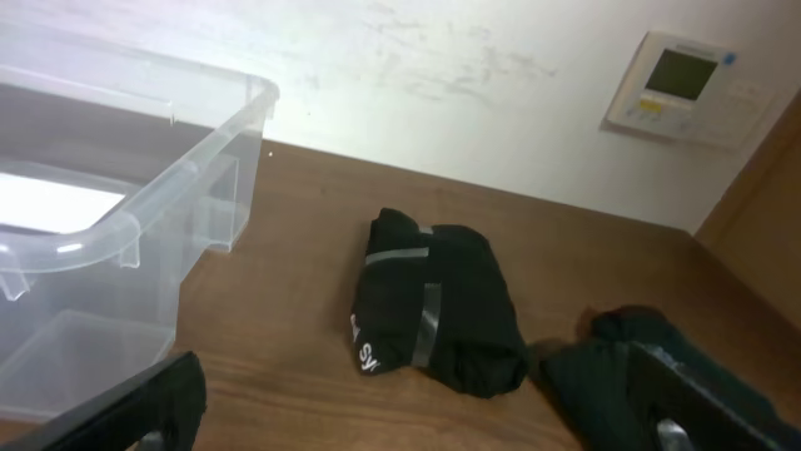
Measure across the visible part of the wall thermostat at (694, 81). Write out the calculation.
Actual size ≈ 12.7 cm
Opposite edges: (680, 138), (704, 45)
Apparent size = √((704 - 680)² + (138 - 45)²) = 96 px
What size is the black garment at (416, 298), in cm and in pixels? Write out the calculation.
Actual size ≈ 12.4 cm
Opposite edges: (357, 287), (515, 318)
Apparent size = √((515 - 357)² + (318 - 287)²) = 161 px
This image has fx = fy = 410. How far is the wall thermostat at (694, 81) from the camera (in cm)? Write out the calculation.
Depth = focal length × actual size / apparent size = 410 × 12.7 / 96 = 54.2 cm
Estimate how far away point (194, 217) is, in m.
0.280
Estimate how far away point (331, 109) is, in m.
0.577
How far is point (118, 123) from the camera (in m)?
0.392
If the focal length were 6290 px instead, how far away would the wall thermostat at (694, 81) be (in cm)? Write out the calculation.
Depth = focal length × actual size / apparent size = 6290 × 12.7 / 96 = 832.1 cm
